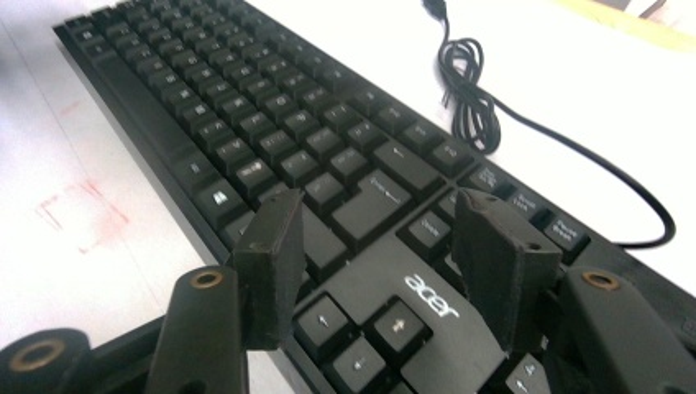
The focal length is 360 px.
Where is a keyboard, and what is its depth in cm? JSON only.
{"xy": [251, 119], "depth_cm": 18.8}
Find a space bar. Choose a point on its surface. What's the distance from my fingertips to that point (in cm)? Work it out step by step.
Where the fingertips would meet: at (375, 217), depth: about 11.2 cm
Space bar: at (169, 142), depth: about 18.2 cm
Forward = object depth - fingertip depth = 18.2 - 11.2 = 7.0 cm
Right of the fingertips: about -9.9 cm
Down from the fingertips: about -3.4 cm
Total distance = sqrt(forward^2 + right^2 + down^2) = sqrt(7.0^2 + (-9.9)^2 + (-3.4)^2) = 12.6 cm
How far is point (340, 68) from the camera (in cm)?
21.7
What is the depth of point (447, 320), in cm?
12.9
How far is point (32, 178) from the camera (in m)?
0.19
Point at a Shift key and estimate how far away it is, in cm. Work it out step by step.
Location: (378, 206)
Edges: (355, 195), (386, 227)
Apparent size = sqrt((386 - 355)^2 + (227 - 195)^2) = 45 px
True size: about 2.0 cm
Depth = focal length * true size / apparent size = 360 * 2.0 / 45 = 16.0 cm
